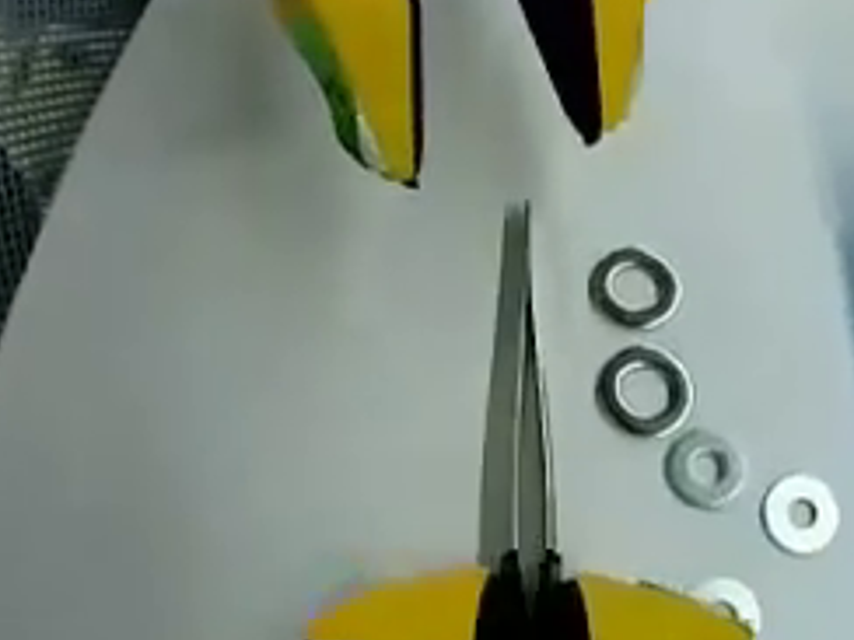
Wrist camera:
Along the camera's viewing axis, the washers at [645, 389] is 6 inches out.
